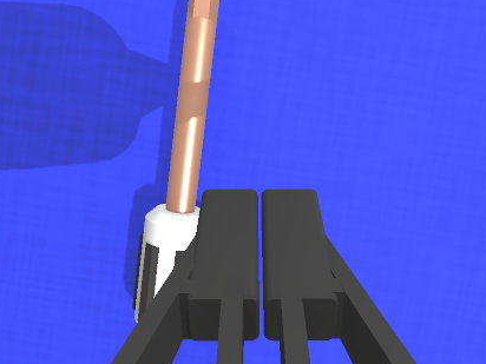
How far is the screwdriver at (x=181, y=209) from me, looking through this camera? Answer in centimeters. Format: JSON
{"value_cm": 16.9}
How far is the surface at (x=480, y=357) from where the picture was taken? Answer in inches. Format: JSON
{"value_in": 7.7}
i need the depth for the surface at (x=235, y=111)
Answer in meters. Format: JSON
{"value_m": 0.179}
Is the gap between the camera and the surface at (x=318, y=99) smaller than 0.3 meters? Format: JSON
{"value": true}
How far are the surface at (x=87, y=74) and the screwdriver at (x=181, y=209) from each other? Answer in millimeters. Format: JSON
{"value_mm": 56}
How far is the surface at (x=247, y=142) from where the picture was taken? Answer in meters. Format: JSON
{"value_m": 0.181}
